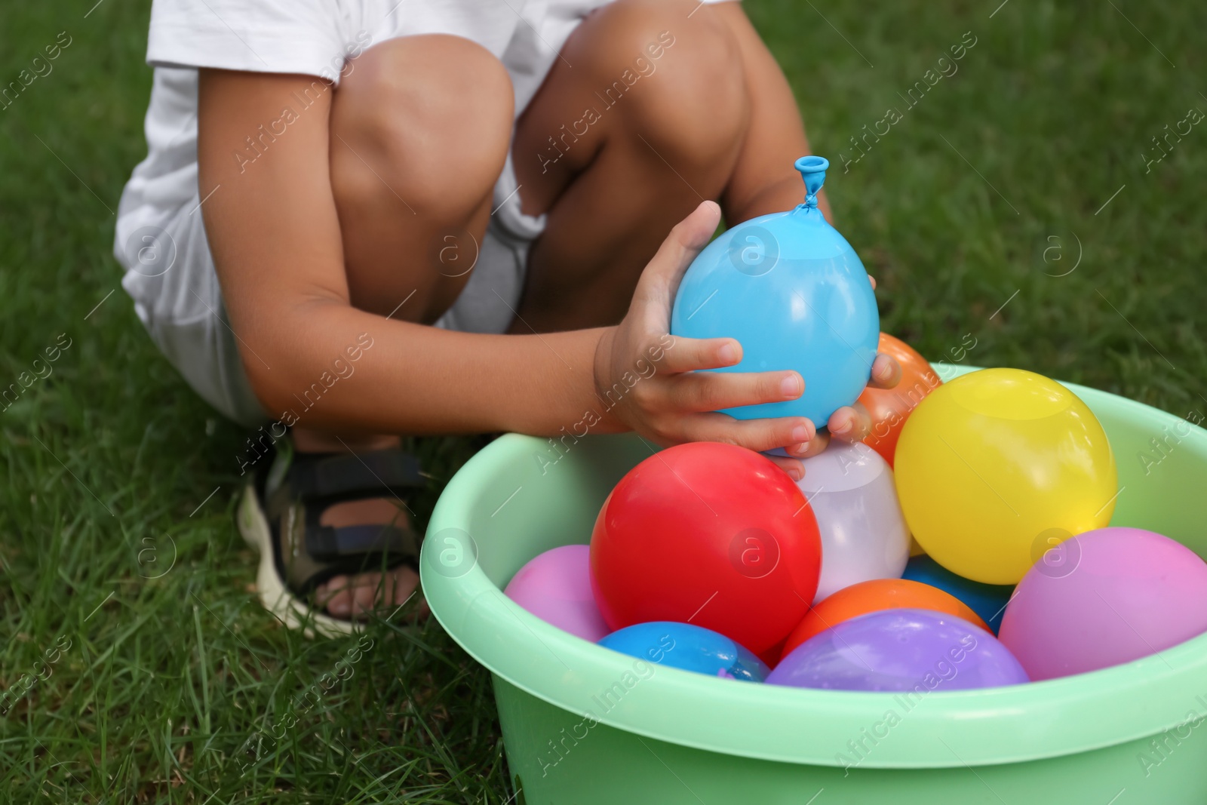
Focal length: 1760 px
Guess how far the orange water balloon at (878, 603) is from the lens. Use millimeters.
654
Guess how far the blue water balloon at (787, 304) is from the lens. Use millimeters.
663
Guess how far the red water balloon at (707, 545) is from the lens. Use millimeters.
648
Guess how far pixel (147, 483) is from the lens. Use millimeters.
905
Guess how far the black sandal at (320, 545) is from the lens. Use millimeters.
823
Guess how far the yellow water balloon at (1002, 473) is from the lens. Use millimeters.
676
